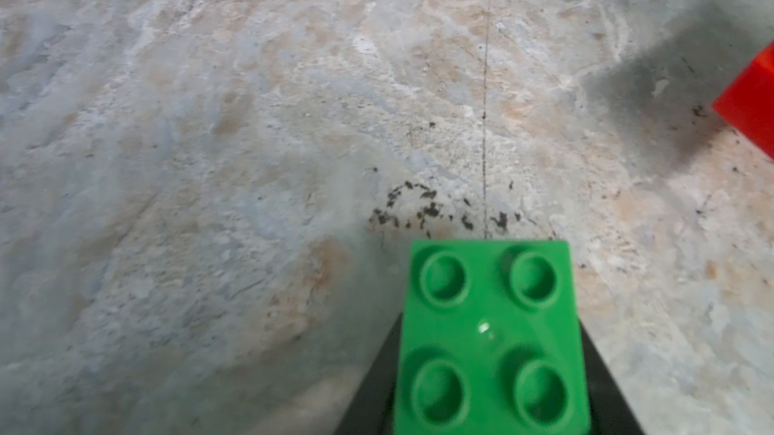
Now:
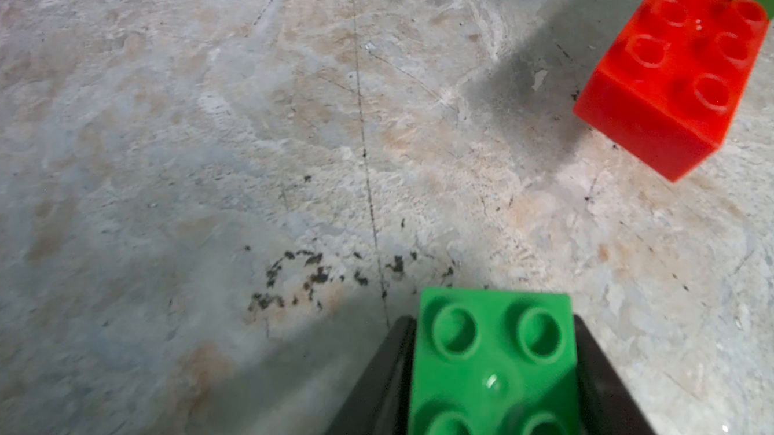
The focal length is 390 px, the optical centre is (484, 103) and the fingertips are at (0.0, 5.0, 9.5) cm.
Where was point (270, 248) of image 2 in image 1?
[393, 174]
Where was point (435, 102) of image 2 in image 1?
[554, 86]
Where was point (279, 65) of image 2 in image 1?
[421, 26]
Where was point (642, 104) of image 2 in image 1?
out of view
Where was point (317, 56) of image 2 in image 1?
[454, 24]
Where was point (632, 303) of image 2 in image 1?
[738, 330]
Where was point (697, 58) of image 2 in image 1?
out of view
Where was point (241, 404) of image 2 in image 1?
[353, 297]
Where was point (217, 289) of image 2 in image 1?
[347, 196]
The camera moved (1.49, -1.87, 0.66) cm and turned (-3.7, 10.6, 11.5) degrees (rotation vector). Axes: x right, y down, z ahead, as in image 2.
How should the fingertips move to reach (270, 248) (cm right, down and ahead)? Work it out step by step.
Match in image 1: (393, 174)
Lens distortion: small
Corrected for the turn = (393, 174) rotated by (3.7, -10.6, -11.5) degrees = (329, 177)
Shift in y = 177 - 248 = -71 px
Pixels from centre = 177 - 103 = 74 px
Depth = (focal length × move down - pixels from centre × move ahead) / shift = (390 × (-1.87) - 74 × 0.66) / (-71) = (-729.3 - 48.84) / (-71) = -778.14 / (-71) = 11.0 cm
Right of the camera ≈ -6.0 cm
Down from the camera ≈ 3.8 cm
Offset = (right, down, depth) - fingertips = (-6.0, 3.8, 11.0) - (0.0, 5.0, 9.5) = (-6.0, -1.2, 1.5) cm
Would the fingertips close on that exact spot? no
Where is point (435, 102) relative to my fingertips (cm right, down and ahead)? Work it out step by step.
Match in image 1: (554, 86)
Lens distortion: small
Corrected for the turn = (554, 86) rotated by (3.7, -10.6, -11.5) degrees = (475, 55)
Shift in y = 55 - 102 = -47 px
Pixels from centre = 55 - 103 = -48 px
Depth = (focal length × move down - pixels from centre × move ahead) / shift = (390 × (-1.87) - (-48) × 0.66) / (-47) = (-729.3 - (-31.68)) / (-47) = -697.62 / (-47) = 14.8 cm
Right of the camera = (x - centre x) × depth / focal length = (435 - 484) × 14.8 / 390 = -1.9 cm
Down from the camera = (y - centre y) × depth / focal length = (102 - 103) × 14.8 / 390 = 0.0 cm
Offset = (right, down, depth) - fingertips = (-1.9, 0.0, 14.8) - (0.0, 5.0, 9.5) = (-1.9, -5.0, 5.3) cm
Would the fingertips close on that exact spot? no
